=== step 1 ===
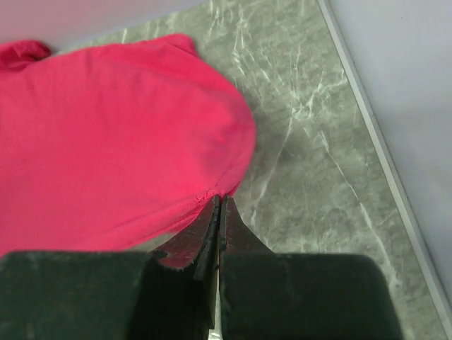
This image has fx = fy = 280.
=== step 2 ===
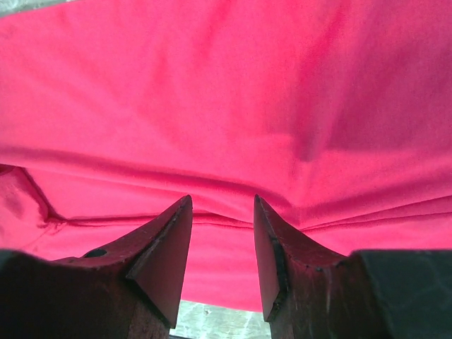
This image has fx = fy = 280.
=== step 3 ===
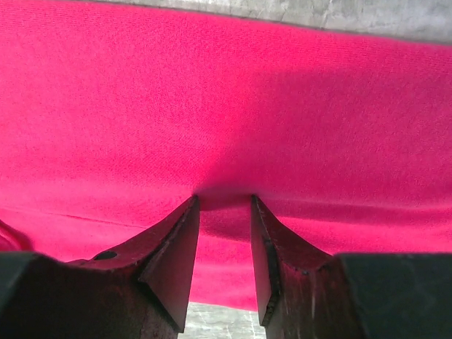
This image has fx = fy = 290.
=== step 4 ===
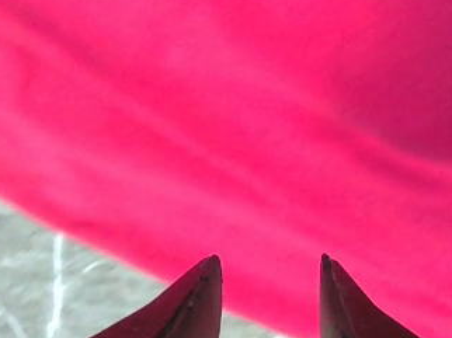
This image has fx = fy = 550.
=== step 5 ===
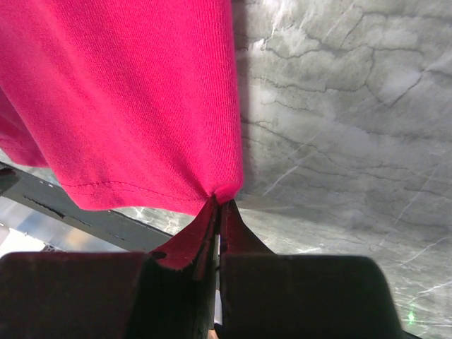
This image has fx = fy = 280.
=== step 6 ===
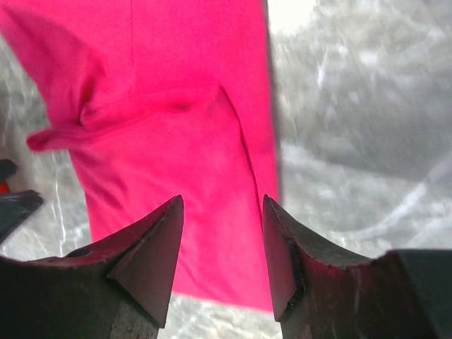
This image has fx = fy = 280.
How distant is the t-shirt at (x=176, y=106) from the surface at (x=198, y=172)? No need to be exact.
~0.05 metres.
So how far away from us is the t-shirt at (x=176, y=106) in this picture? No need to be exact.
~0.17 metres.
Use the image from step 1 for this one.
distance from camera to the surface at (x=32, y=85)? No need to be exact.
~0.47 metres.
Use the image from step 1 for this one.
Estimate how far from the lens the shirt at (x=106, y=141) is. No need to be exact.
~0.42 metres.
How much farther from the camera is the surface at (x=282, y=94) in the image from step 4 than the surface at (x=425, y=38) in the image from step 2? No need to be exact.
0.04 metres.
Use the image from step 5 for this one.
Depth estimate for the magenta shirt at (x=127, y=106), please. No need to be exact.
~0.10 metres.
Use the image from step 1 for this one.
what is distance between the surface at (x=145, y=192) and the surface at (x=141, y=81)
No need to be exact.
~0.17 metres.
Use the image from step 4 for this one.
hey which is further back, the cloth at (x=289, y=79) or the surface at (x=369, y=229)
The surface at (x=369, y=229).
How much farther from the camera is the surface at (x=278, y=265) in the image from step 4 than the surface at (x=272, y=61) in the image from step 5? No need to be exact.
0.15 metres.
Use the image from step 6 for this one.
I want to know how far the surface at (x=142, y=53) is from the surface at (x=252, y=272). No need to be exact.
~0.18 metres.
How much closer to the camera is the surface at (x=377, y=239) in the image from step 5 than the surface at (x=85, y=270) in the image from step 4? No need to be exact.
0.13 metres.
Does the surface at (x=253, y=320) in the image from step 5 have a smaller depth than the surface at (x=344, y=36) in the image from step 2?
Yep.
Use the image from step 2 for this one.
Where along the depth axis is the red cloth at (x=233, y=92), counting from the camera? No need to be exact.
~0.16 metres.
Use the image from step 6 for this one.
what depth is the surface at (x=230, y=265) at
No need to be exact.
~0.23 metres.
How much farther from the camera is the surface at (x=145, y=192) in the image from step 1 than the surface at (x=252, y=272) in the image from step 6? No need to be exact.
0.16 metres.
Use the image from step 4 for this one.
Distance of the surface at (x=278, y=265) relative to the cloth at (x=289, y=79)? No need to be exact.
~0.09 metres.
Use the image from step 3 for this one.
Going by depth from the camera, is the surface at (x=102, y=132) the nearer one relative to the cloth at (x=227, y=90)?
Nope.
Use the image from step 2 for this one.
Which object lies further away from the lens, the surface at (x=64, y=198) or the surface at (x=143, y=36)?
The surface at (x=64, y=198).
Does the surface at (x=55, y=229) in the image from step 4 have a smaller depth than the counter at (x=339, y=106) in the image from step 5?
Nope.
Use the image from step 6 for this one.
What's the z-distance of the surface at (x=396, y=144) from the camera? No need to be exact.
~0.15 metres.
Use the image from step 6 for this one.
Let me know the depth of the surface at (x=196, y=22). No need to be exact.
~0.15 metres.
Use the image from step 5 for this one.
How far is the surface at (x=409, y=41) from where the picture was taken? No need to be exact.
~0.06 metres.
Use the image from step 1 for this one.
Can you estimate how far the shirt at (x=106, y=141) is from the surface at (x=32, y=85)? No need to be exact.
~0.19 metres.
